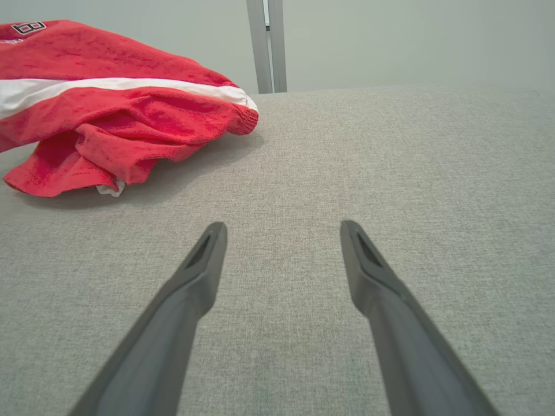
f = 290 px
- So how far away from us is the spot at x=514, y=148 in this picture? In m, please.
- 0.280 m
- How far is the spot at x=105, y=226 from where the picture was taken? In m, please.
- 0.236 m
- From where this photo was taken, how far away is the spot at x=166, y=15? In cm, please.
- 63.4 cm
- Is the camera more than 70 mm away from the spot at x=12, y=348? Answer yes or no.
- yes
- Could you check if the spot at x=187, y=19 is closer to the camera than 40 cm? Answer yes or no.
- no
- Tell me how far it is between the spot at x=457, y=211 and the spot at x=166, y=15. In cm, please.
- 72.1 cm
